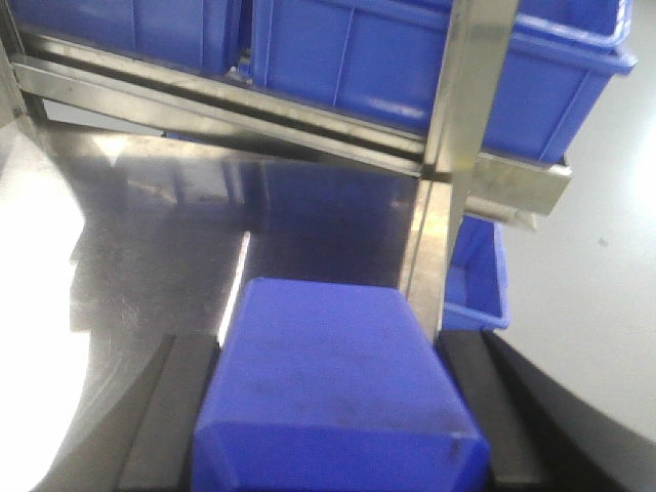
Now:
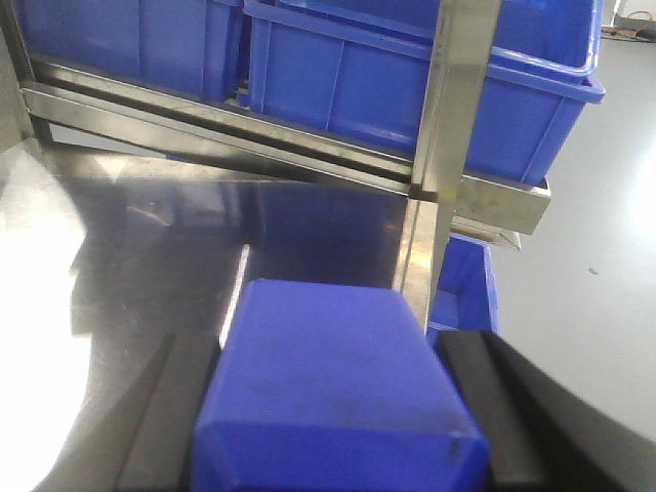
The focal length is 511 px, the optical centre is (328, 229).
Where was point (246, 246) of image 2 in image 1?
[249, 234]
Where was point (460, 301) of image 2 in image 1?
[470, 275]
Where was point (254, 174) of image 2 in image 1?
[258, 154]
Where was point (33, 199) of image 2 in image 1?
[28, 183]
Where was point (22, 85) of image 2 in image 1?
[11, 59]
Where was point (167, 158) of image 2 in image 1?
[167, 136]
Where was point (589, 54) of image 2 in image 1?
[619, 22]
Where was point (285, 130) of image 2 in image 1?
[290, 106]
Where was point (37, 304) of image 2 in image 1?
[33, 300]
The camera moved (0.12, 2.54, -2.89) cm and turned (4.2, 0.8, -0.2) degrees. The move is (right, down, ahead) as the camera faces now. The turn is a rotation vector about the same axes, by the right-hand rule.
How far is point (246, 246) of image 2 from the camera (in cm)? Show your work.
In image 1: (249, 234)
Lens distortion: small
With the camera's turn undone = (249, 234) rotated by (-4.2, -0.8, 0.2) degrees = (241, 271)
Disparity in y = 271 - 246 = 25 px
Pixels from centre = 271 - 229 = 42 px
Depth = (focal length * move down - pixels from centre * move ahead) / disparity = (511 * 2.54 - 42 * (-2.89)) / 25 = (1297.94 - (-121.38)) / 25 = 1419.32 / 25 = 56.8 cm
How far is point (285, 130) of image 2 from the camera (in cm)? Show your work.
In image 1: (290, 106)
Lens distortion: small
With the camera's turn undone = (290, 106) rotated by (-4.2, -0.8, 0.2) degrees = (284, 145)
Disparity in y = 145 - 130 = 15 px
Pixels from centre = 145 - 229 = -84 px
Depth = (focal length * move down - pixels from centre * move ahead) / disparity = (511 * 2.54 - (-84) * (-2.89)) / 15 = (1297.94 - 242.76) / 15 = 1055.18 / 15 = 70.3 cm
